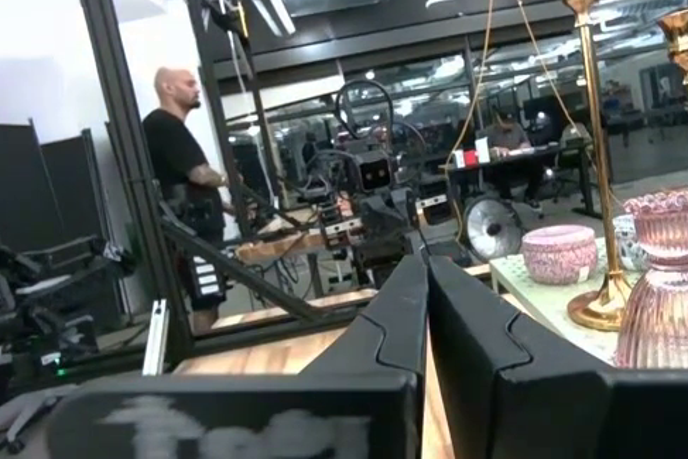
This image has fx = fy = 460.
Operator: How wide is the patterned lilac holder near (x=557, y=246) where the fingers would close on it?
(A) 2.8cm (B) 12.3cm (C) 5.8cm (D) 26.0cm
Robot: (C) 5.8cm
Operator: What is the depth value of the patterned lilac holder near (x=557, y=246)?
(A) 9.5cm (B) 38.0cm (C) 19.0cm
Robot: (B) 38.0cm
